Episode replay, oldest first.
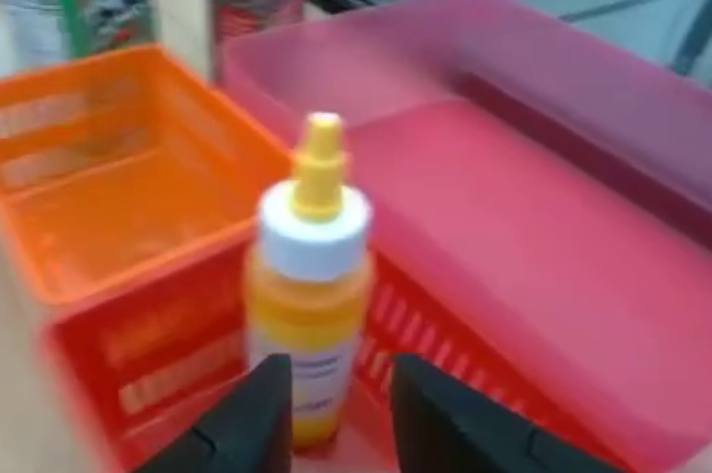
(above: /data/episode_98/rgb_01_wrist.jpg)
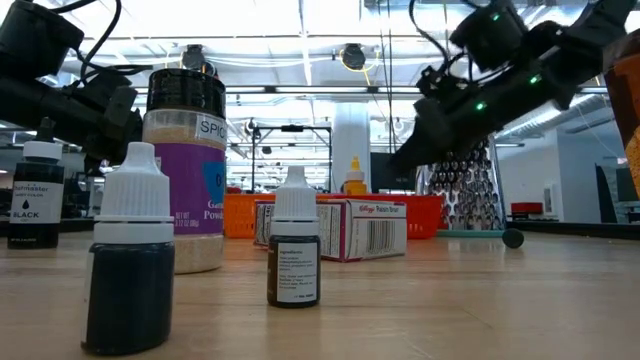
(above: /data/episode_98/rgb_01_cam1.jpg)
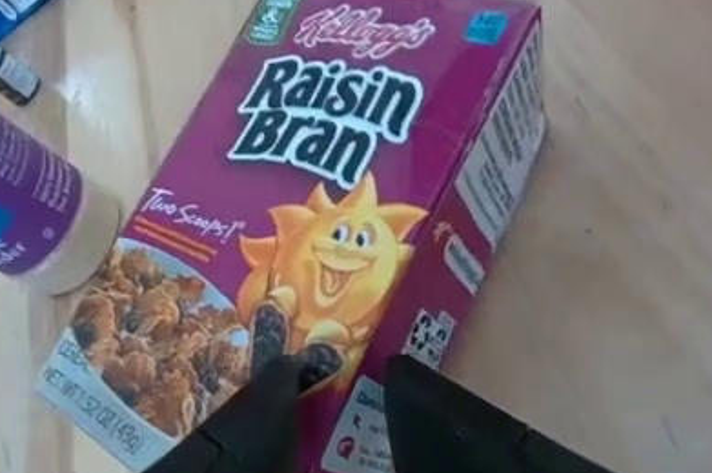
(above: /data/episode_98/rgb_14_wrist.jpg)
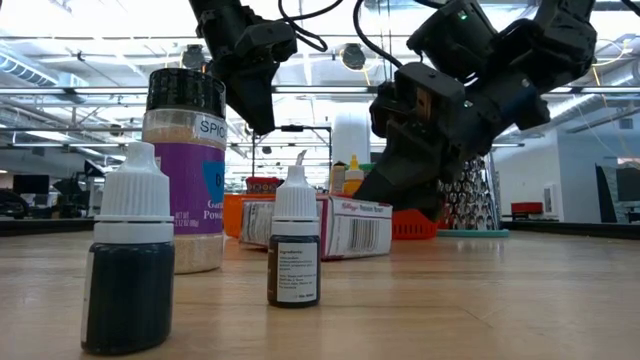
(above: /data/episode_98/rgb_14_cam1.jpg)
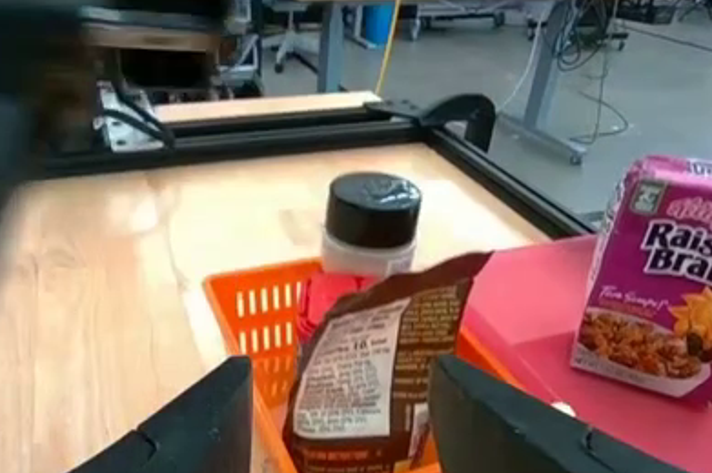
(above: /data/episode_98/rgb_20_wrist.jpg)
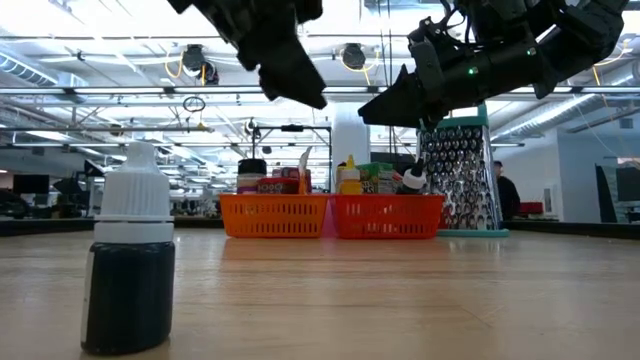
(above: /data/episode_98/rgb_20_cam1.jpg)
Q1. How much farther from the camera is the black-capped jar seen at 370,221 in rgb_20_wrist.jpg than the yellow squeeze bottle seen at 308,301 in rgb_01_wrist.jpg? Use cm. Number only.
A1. 11.9

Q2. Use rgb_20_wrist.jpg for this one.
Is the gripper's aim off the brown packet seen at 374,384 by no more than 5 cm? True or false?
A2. False.

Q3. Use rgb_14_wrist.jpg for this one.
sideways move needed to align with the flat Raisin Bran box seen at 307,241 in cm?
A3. 0.5 to the left

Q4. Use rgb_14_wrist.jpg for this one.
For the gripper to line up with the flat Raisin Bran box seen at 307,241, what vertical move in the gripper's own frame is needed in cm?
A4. 2.1 up

